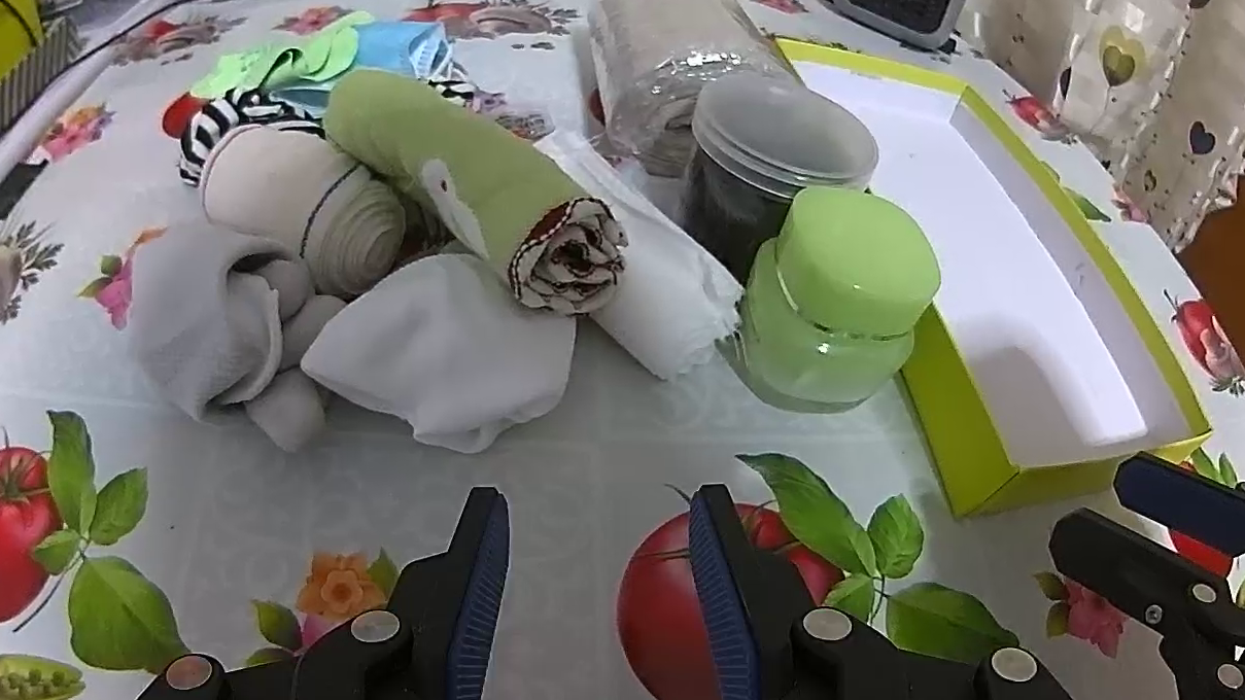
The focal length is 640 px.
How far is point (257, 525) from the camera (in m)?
0.159
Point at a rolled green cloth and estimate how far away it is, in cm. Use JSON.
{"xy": [481, 188], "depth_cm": 15.8}
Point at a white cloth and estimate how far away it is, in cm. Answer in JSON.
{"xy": [440, 362], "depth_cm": 16.3}
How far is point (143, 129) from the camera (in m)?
0.277
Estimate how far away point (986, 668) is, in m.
0.064
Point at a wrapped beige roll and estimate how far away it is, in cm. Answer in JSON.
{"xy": [678, 54], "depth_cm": 23.8}
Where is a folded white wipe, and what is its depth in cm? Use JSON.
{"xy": [648, 280], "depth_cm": 20.2}
